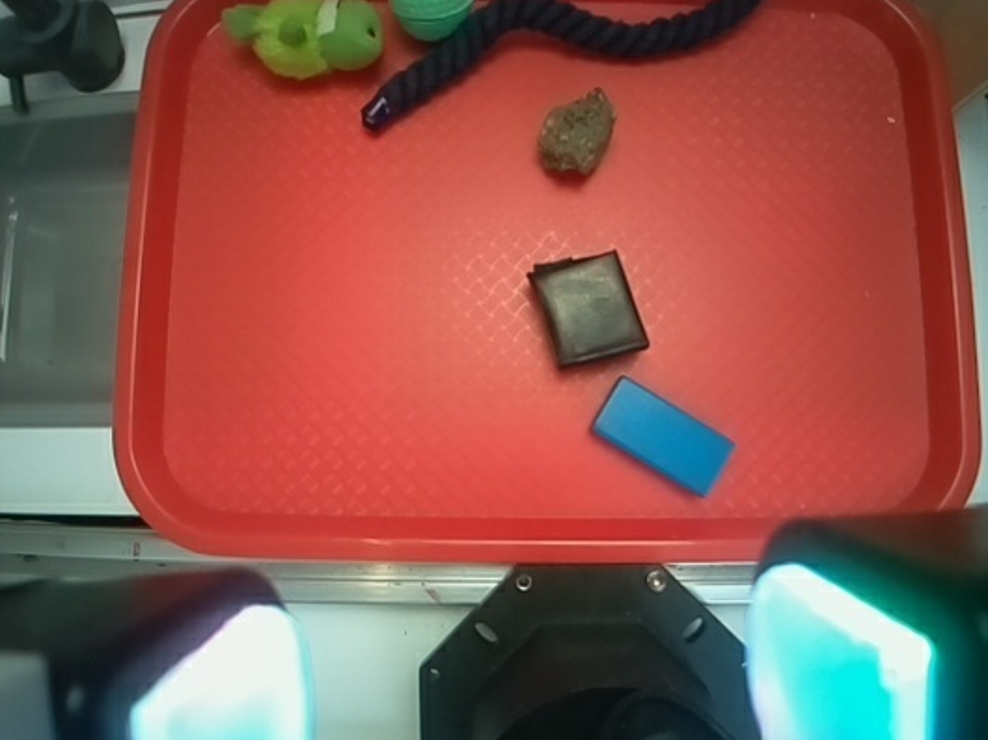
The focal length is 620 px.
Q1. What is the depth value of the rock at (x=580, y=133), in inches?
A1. 11.2 inches

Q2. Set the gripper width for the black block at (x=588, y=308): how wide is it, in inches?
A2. 1.6 inches

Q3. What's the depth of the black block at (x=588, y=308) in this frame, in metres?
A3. 0.278 metres

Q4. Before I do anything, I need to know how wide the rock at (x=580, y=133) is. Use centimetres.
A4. 4.0 centimetres

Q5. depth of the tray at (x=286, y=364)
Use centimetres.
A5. 29.0 centimetres

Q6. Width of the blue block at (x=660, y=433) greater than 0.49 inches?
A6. yes

